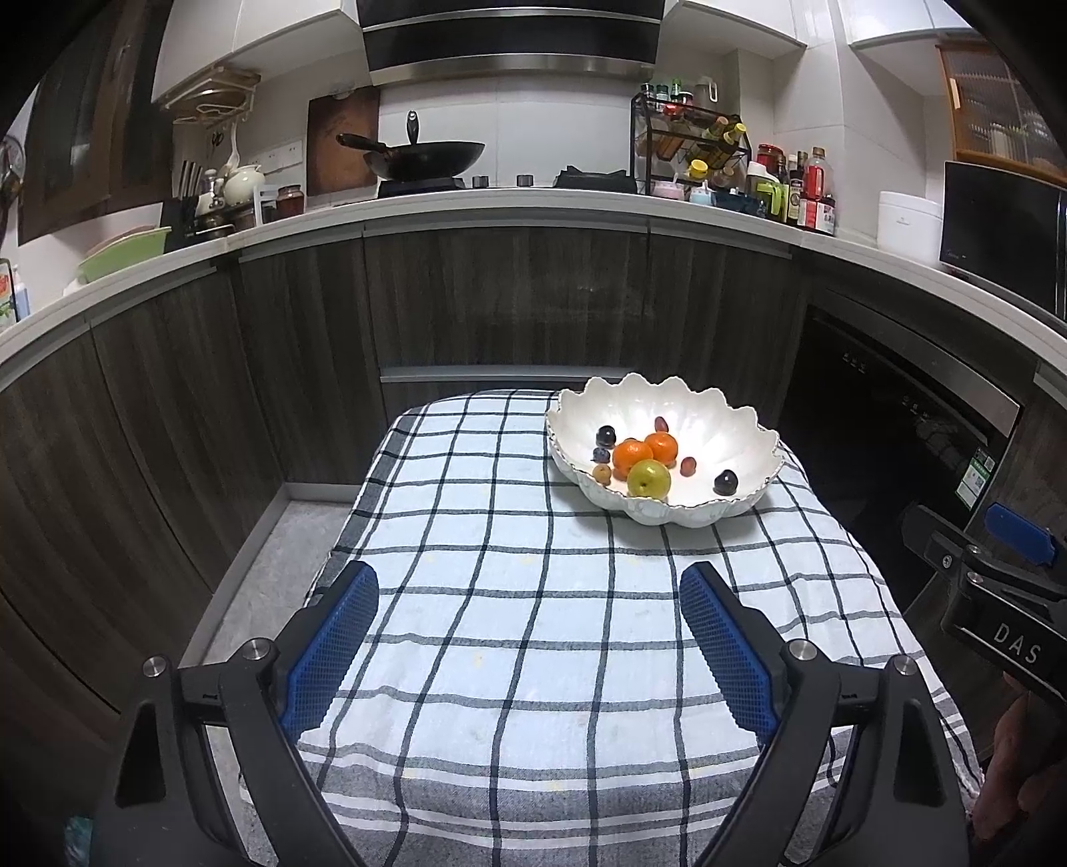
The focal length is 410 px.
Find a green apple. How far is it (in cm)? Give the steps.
Location: (650, 479)
Endpoints: (628, 475), (671, 481)
Size in the image = √((671 − 628)² + (481 − 475)²) = 43 px
Physical size ≈ 4.6 cm
Depth = focal length × physical size ÷ size in the image = 410 × 4.6 ÷ 43 = 43.9 cm
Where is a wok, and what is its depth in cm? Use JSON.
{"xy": [427, 161], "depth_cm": 80.2}
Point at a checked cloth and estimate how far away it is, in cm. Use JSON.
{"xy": [527, 705], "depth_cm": 25.1}
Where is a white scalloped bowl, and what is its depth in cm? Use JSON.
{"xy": [724, 437], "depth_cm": 50.7}
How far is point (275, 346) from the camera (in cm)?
85.2
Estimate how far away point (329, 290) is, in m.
0.787
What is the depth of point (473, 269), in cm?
77.5
